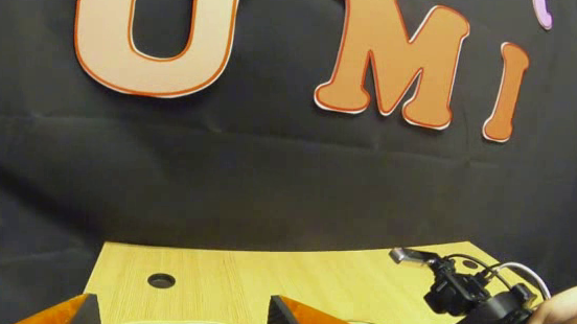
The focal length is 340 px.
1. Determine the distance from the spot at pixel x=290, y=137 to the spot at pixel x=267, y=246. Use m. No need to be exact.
0.32 m
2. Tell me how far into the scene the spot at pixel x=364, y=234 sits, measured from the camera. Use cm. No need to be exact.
87 cm
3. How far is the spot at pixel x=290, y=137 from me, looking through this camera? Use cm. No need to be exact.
69 cm
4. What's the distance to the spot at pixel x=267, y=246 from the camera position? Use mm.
805 mm
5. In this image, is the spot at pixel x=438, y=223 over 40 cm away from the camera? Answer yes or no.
yes
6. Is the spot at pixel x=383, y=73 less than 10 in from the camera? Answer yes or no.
no
